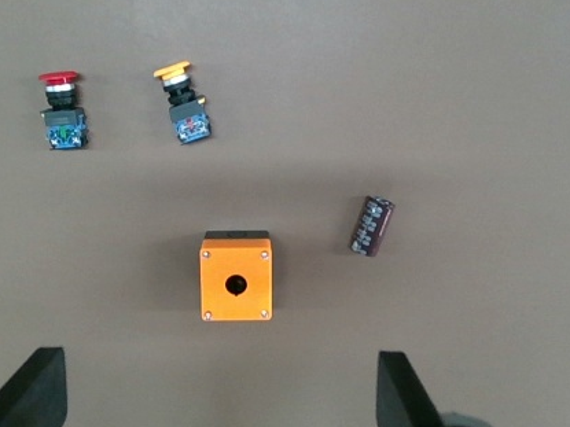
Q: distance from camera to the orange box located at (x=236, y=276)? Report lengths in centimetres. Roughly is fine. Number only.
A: 55
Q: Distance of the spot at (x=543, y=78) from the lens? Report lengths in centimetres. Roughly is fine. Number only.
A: 57
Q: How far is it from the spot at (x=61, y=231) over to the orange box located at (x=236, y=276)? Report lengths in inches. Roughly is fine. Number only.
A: 8
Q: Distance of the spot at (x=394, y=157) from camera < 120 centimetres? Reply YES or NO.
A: YES
